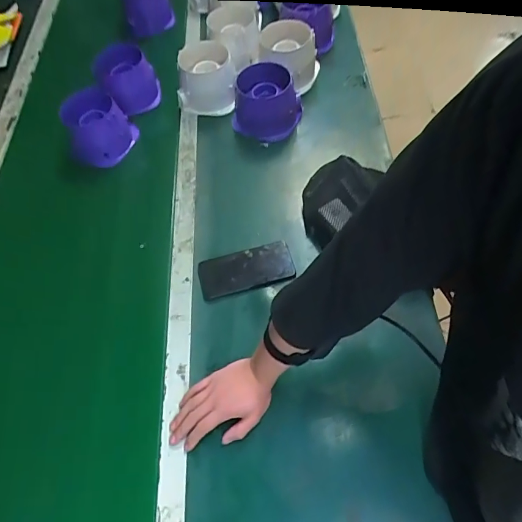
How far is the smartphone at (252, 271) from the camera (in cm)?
75.5
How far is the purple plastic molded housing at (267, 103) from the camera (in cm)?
92.3
